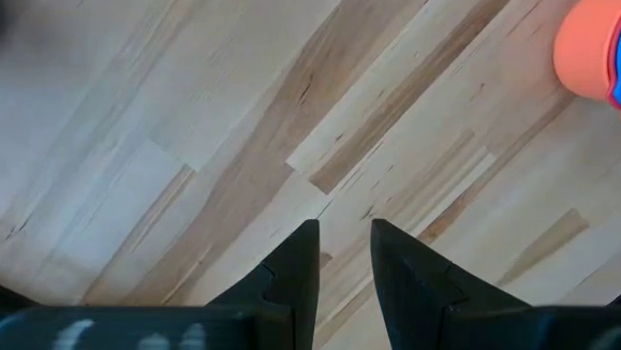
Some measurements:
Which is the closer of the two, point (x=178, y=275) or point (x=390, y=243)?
point (x=390, y=243)
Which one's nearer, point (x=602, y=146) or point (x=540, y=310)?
point (x=540, y=310)
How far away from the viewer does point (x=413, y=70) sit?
250mm
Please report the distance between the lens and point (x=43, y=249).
273mm
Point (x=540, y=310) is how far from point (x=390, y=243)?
49mm
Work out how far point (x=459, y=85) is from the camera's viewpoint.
257mm
